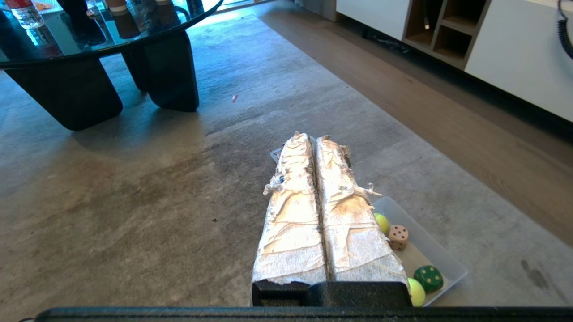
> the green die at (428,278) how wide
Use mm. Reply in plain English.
Width-wise, the green die at (428,278) comes in at 55 mm.
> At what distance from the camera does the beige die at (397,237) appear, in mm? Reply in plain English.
From the lens, the beige die at (397,237) is about 743 mm away.
